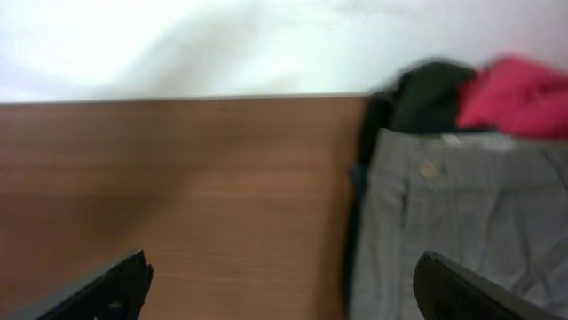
Q1. If the gripper moves 200 millimeters in the direction it points, is it still short of the bright red garment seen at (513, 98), or not? Reply YES or NO.
A1. YES

Q2. sideways move needed to align with the bright red garment (mm)? A rough figure will do.
A2. 254 millimeters to the right

